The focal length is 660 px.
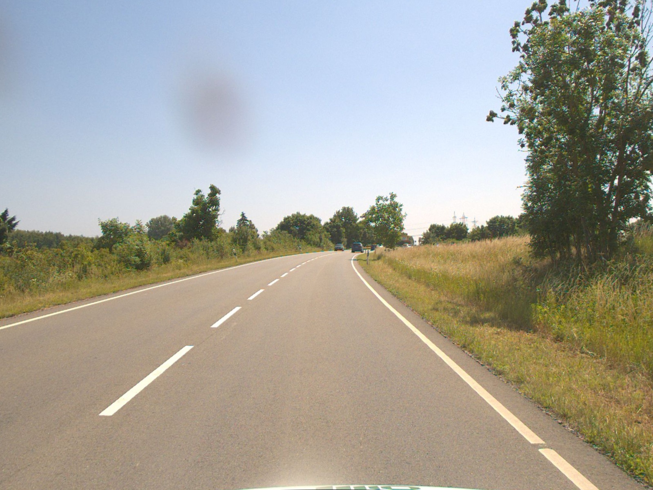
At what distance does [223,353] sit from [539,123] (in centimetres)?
1328

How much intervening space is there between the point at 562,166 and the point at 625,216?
258cm

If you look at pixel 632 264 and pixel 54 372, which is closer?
pixel 54 372

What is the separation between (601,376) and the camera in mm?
7747

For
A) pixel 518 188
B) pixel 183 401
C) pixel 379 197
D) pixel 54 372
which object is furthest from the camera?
pixel 379 197

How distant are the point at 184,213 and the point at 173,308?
139 ft

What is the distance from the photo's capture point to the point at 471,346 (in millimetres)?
10027

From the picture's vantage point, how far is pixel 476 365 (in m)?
8.20

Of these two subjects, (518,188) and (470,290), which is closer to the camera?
(470,290)

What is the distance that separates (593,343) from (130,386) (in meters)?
7.00

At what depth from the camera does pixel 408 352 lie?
9201 millimetres

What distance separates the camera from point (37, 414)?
5765 mm

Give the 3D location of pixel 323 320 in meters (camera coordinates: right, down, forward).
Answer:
(-0.07, 1.41, 12.92)

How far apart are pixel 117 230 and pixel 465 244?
3235 centimetres

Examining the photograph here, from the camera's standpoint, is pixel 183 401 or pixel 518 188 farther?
pixel 518 188

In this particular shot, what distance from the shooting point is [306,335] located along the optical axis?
11013mm

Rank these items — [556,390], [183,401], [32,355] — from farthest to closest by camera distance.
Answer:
[32,355], [556,390], [183,401]

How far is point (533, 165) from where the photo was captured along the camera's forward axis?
1978 cm

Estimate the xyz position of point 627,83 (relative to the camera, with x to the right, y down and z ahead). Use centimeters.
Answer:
(865, -443, 1880)

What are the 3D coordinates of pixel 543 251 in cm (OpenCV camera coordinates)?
(716, 22, 2166)

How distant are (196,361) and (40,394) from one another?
219 centimetres

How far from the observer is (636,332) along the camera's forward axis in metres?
8.92

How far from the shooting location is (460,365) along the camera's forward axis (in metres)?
8.30
